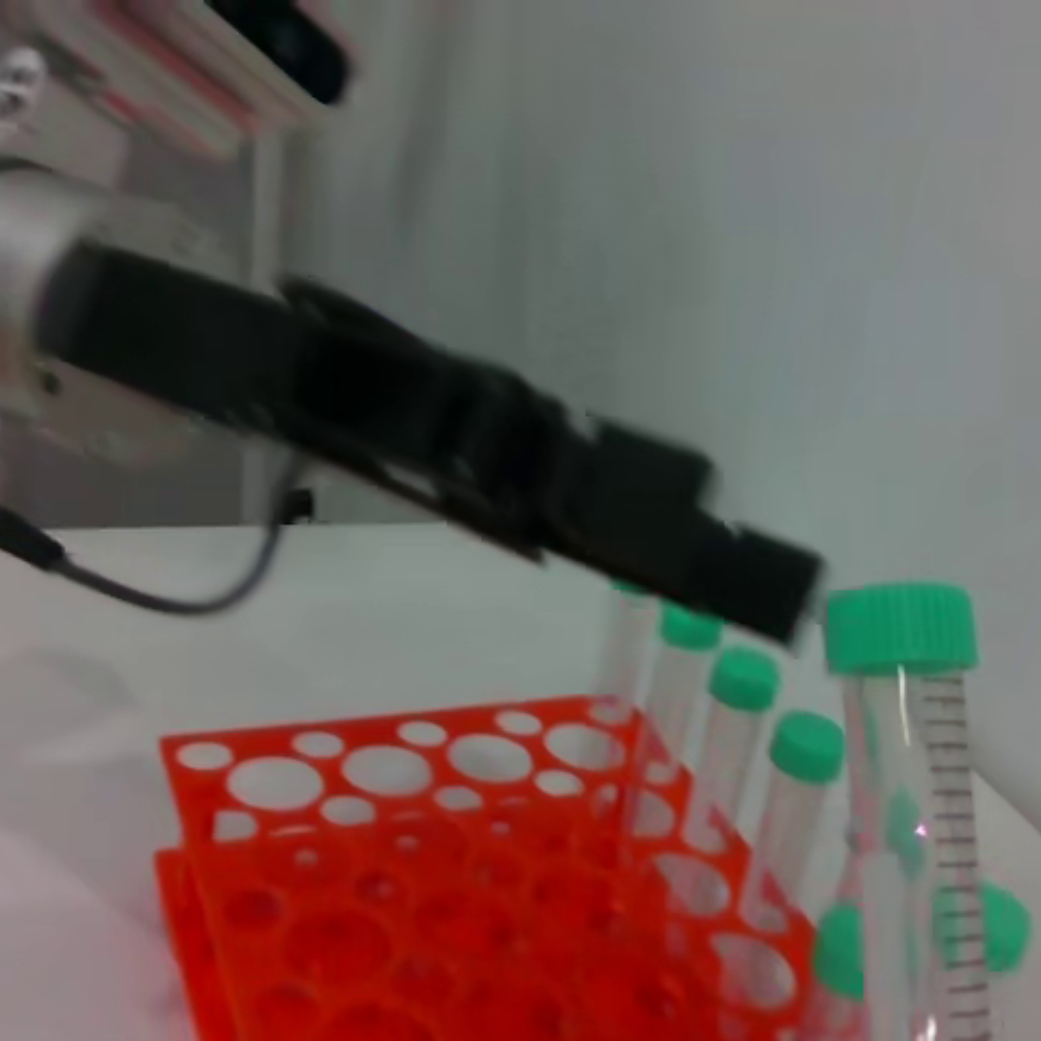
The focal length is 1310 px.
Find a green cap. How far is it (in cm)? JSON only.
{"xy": [810, 742], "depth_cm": 35.9}
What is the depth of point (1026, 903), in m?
0.501
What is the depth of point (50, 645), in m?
0.525
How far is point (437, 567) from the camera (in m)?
0.644
